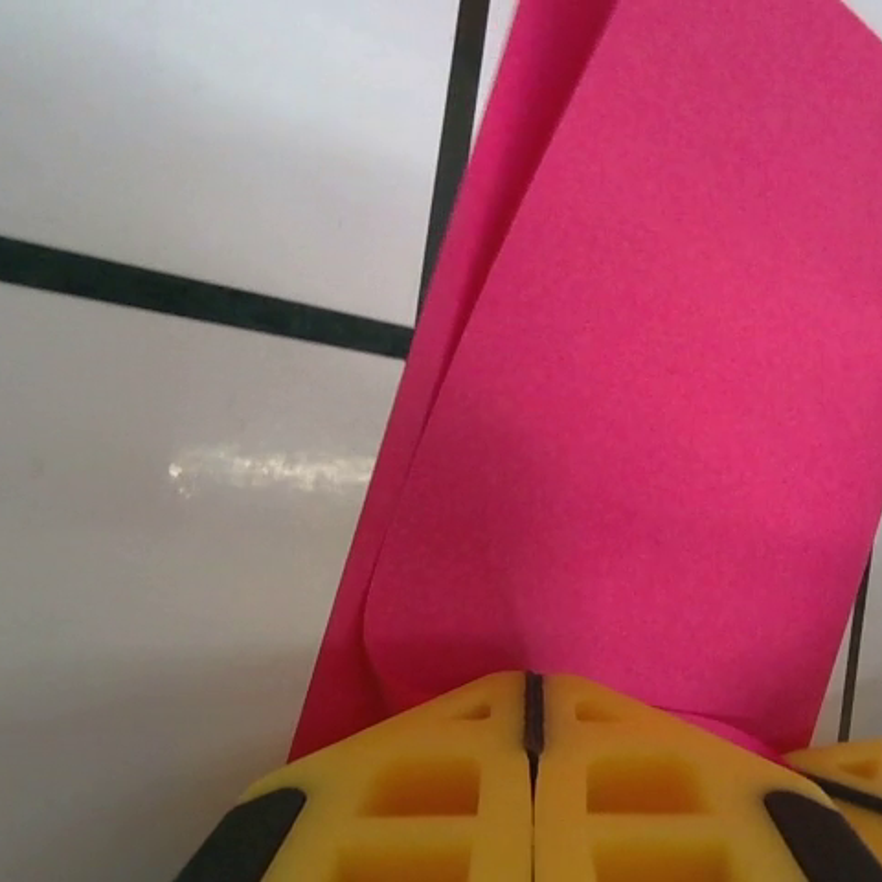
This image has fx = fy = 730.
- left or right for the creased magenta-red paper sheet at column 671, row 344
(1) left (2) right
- 2
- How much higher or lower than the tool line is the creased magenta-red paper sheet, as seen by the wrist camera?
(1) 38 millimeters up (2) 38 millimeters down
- 1
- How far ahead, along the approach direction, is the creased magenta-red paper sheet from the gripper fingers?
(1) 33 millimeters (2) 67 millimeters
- 1
